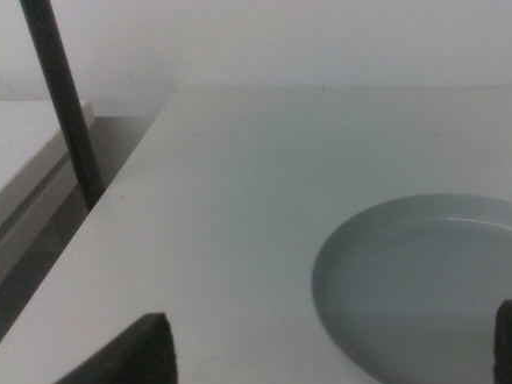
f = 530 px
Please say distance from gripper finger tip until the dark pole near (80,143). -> Around 377 millimeters
